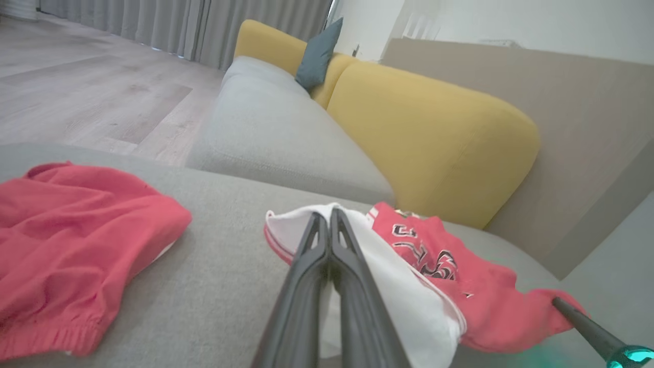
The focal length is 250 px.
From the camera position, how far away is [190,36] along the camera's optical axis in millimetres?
2876

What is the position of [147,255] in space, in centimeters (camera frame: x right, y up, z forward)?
(-14.0, -4.7, 19.1)

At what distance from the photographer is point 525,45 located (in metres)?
1.084

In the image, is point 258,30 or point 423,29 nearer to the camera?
point 423,29

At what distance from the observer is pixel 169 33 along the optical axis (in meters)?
2.821

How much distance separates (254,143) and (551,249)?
0.839m

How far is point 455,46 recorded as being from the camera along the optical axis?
1137 millimetres

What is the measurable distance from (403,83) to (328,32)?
3.519ft

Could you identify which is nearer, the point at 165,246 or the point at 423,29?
the point at 165,246

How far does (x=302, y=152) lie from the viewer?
65.5 cm

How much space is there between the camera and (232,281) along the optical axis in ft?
0.744

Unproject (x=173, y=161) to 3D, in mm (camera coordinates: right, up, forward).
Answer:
(-641, 141, 1031)

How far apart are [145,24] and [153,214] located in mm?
3720

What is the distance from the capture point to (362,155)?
34.99 inches

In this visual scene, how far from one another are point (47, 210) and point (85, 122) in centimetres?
120.1

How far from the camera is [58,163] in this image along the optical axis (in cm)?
22.7

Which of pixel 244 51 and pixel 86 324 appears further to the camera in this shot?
pixel 244 51
